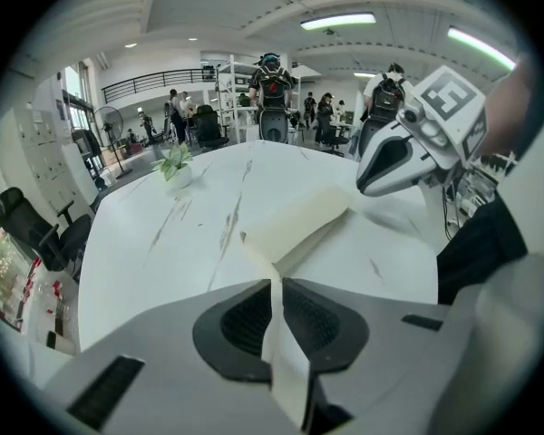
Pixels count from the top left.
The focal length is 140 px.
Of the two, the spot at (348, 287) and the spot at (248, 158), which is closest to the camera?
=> The spot at (348, 287).
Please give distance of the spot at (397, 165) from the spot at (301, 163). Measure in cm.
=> I get 27.1cm.
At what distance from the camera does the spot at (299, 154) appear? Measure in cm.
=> 43.9cm, roughly.
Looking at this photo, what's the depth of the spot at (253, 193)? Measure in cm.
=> Looks like 25.1cm.
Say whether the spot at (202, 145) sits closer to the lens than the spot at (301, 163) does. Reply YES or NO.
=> NO
